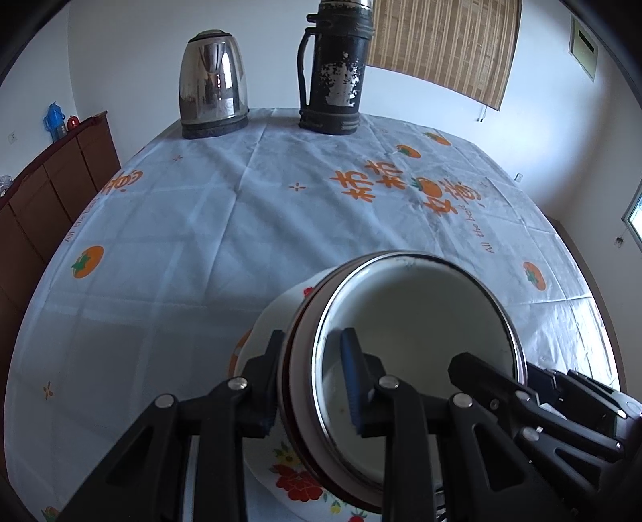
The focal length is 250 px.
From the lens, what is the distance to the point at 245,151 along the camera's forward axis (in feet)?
1.216

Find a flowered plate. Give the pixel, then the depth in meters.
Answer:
(277, 317), 0.143 meters

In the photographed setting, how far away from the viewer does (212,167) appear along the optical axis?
334 millimetres

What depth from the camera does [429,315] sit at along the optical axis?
12.0cm

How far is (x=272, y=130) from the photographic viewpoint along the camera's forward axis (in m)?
0.443

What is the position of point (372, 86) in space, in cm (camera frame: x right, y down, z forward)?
(41.3, -132.2, 131.2)

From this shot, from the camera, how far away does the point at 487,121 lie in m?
1.350

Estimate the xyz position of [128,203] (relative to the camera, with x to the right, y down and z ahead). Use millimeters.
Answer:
(-272, -104, 274)

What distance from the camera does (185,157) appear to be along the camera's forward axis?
1.178 feet

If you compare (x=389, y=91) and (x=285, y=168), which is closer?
(x=285, y=168)

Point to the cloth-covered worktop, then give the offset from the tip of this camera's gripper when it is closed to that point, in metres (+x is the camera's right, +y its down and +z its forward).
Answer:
[200, 241], offset (-0.118, -0.070, 0.105)

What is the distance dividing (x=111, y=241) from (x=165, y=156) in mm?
233

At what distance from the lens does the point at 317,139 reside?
42.3cm

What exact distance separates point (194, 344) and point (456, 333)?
0.593 feet

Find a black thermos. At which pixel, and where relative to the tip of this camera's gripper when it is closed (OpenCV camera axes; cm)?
(333,68), offset (3.7, -42.1, 20.8)

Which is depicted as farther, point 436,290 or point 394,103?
point 394,103

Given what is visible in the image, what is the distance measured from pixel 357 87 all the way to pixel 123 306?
0.523 m

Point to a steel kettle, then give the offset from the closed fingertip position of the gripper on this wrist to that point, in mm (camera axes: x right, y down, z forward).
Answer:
(212, 84), offset (-201, -414, 219)

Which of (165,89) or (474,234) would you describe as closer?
(474,234)

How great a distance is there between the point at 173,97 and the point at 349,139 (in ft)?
5.802

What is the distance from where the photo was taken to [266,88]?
4.304 feet
